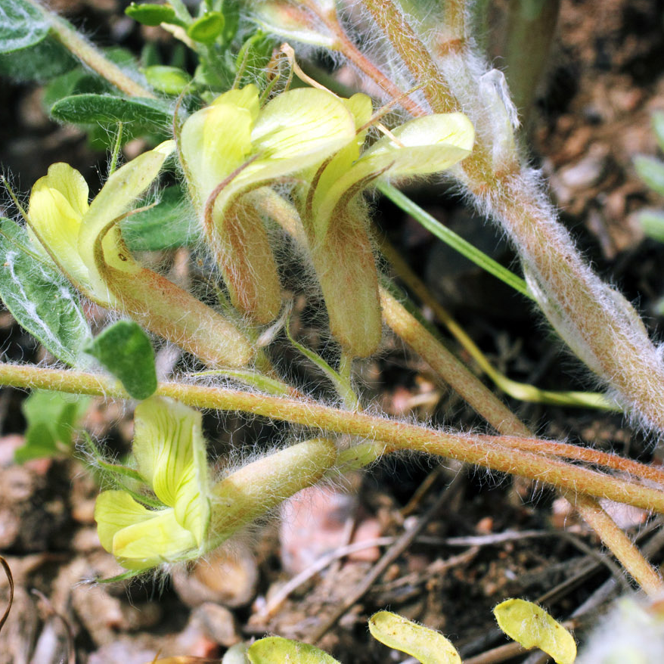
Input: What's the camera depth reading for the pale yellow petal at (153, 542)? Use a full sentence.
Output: The pale yellow petal at (153, 542) appears at a camera distance of 10.8 cm.
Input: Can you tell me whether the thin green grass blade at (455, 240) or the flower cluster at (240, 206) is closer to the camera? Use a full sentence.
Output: From the camera's viewpoint, the closer of the thin green grass blade at (455, 240) and the flower cluster at (240, 206) is the flower cluster.
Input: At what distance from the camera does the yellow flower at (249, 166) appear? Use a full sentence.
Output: The photo places the yellow flower at (249, 166) at a depth of 10.5 cm.
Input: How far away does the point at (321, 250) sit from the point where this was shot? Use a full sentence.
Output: Along the camera's viewing axis, the point at (321, 250) is 11.7 cm out.
